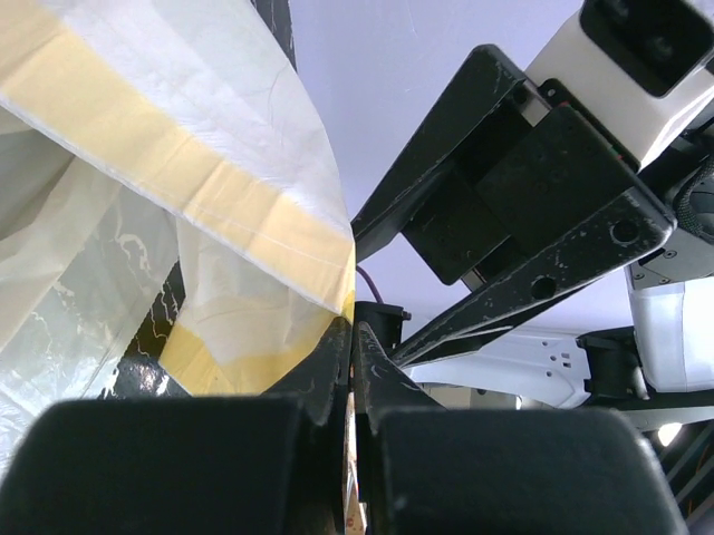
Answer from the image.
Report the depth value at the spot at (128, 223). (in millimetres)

250 millimetres

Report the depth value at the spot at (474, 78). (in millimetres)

161 millimetres

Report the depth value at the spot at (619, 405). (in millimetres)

413 millimetres

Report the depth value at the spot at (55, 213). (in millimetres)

198 millimetres

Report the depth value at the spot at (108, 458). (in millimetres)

31 millimetres

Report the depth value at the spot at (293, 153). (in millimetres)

140 millimetres

